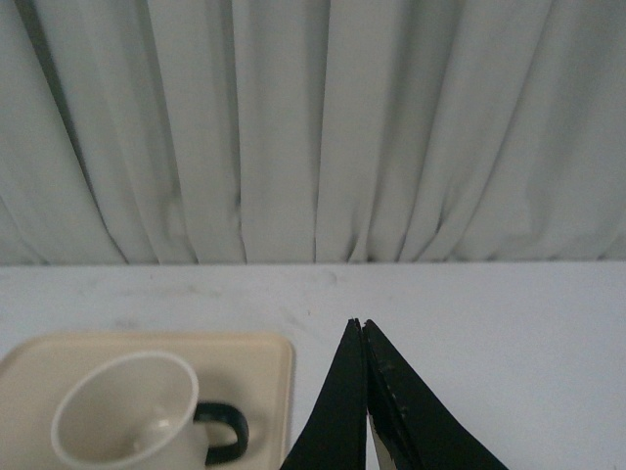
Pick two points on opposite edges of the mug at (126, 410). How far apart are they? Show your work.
Real span: about 12.2 cm
Opposite edges: (57, 410), (237, 410)
Span in pixels = 237 - 57 = 180 px
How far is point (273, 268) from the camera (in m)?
0.577
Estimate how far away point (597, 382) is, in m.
0.405
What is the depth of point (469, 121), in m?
0.443
